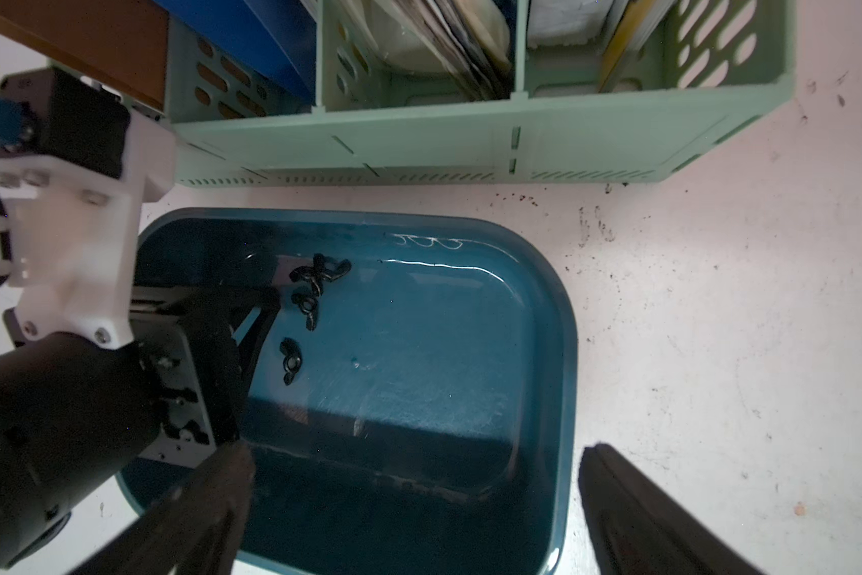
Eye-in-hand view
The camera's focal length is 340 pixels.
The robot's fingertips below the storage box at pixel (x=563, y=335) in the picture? Yes
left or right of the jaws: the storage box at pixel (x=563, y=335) Right
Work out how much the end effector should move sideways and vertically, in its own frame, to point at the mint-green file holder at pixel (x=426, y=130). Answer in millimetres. Right 1 millimetre / up 73 millimetres
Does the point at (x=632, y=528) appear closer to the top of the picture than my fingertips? No
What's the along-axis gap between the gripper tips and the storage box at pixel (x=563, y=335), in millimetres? About 51 millimetres
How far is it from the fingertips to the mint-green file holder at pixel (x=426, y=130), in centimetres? About 11.8 centimetres
